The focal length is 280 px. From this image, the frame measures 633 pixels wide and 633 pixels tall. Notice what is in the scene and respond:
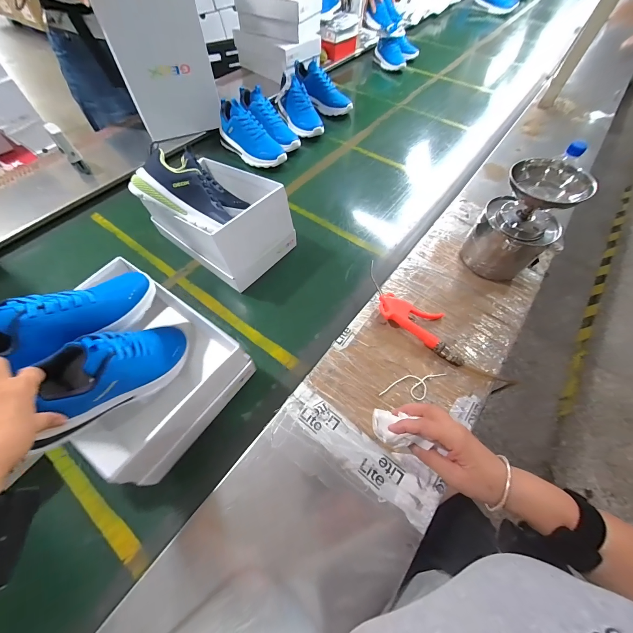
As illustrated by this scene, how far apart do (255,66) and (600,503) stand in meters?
2.20

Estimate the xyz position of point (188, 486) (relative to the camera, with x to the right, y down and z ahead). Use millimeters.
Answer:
(-192, 255, 415)

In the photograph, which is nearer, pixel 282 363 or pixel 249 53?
pixel 282 363

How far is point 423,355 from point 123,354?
1.582 feet

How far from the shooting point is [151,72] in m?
0.75

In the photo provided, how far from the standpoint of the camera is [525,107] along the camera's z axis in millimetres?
1126

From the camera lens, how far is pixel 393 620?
0.24 metres

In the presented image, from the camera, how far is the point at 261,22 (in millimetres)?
1032

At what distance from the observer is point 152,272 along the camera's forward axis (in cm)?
65.5

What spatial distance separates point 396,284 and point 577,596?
1.582 ft

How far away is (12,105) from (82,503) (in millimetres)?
2147

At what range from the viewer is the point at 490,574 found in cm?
24.1

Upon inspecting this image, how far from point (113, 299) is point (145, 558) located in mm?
365

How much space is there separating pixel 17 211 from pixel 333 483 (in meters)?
1.06

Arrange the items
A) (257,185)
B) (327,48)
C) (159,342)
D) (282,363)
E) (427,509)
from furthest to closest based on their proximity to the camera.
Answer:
(327,48) → (257,185) → (282,363) → (159,342) → (427,509)

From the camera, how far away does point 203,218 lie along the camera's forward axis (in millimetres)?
546

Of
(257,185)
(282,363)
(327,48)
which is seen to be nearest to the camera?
(282,363)

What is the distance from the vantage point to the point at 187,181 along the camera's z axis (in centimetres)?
52.5

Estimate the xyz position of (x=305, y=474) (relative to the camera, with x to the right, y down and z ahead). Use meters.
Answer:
(-0.017, 0.239, 0.420)

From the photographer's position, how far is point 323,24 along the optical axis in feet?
3.90

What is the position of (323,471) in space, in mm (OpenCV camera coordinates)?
(10, 236, 421)

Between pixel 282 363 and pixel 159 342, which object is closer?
pixel 159 342

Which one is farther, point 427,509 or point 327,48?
point 327,48
